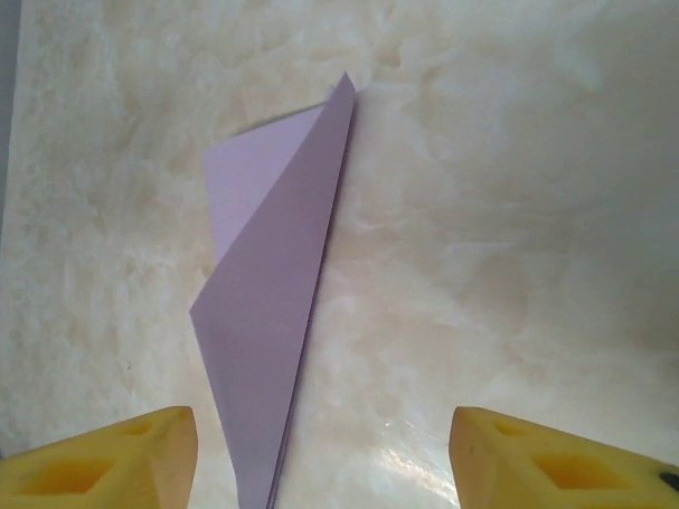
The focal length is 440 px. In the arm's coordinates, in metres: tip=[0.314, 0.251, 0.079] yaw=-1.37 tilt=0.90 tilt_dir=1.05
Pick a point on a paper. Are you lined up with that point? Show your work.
Paper: at (270, 263)
Spot straight below the gripper: (467, 384)
Offset right in the picture ≈ -0.070 m
Offset up in the picture ≈ 0.043 m
Picture right, in the arm's axes = (cos(yaw), sin(yaw)) = (cos(-1.37), sin(-1.37)) = (0.199, -0.980)
Picture up, in the arm's axes = (-sin(yaw), cos(yaw)) = (0.980, 0.199)
Move = offset right × picture right + offset up × picture up = -0.070 × (0.199, -0.980) + 0.043 × (0.980, 0.199) = (0.028, 0.077) m
New position = tip + move = (0.314, 0.251) + (0.028, 0.077) = (0.342, 0.328) m
Length of the move = √(0.028² + 0.077²) = 0.082 m
Lined up (within 0.02 m)? 0.082 ≥ 0.02, so no
